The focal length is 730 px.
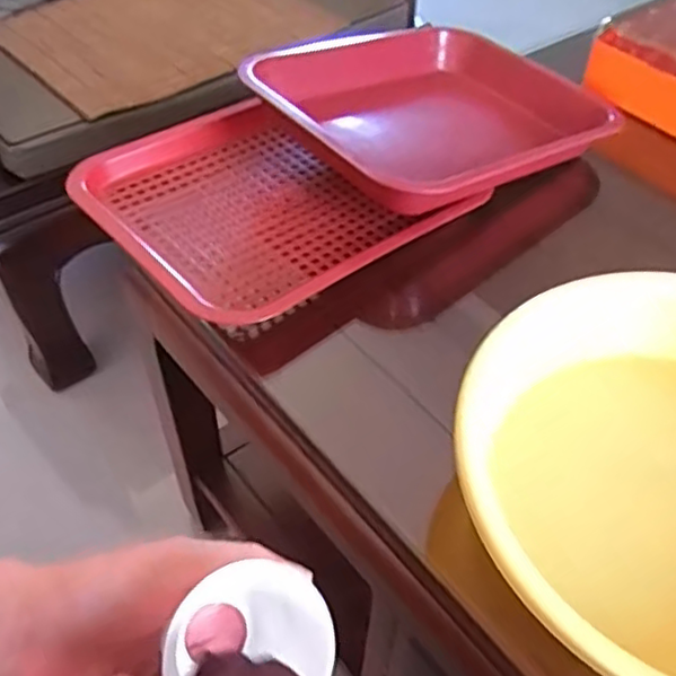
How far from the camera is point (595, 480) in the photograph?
502mm

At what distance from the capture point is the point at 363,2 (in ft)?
3.934

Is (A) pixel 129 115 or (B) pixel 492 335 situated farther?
(A) pixel 129 115

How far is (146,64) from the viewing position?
3.337 feet

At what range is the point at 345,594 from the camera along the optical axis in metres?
0.782

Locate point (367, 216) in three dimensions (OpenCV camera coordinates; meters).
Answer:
(0.027, -0.111, 0.668)

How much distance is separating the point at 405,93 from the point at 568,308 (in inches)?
15.07

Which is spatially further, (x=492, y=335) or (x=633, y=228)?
(x=633, y=228)

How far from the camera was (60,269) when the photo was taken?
1047mm

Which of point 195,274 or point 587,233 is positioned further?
point 587,233

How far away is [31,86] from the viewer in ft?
3.164

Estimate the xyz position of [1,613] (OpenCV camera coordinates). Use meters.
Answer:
(-0.143, 0.117, 0.310)

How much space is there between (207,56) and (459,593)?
2.850 ft

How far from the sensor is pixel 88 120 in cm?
93.7

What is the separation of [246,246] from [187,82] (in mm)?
494

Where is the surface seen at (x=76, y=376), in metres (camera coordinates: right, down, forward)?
(-0.413, 0.061, 1.158)

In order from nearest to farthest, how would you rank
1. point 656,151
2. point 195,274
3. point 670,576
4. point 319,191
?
1. point 670,576
2. point 195,274
3. point 319,191
4. point 656,151

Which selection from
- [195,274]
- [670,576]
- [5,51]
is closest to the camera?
[670,576]

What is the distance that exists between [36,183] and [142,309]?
27.6cm

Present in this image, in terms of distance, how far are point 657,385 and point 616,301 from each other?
0.216ft

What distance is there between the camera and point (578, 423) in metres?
0.514

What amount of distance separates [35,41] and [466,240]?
2.378 feet

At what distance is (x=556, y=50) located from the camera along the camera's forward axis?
867mm
